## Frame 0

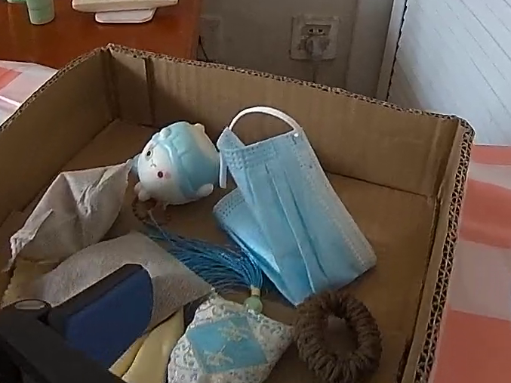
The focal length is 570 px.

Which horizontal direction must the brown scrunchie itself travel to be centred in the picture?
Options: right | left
left
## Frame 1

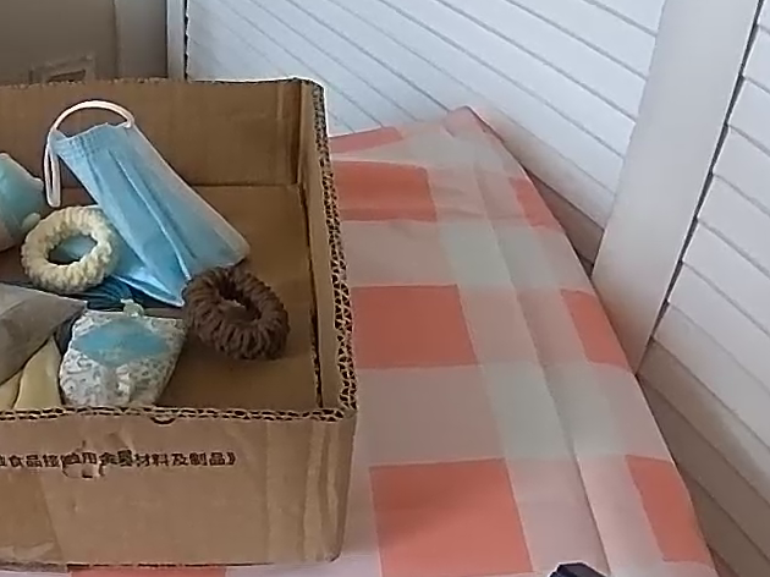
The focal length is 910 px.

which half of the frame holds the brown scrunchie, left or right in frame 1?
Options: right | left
left
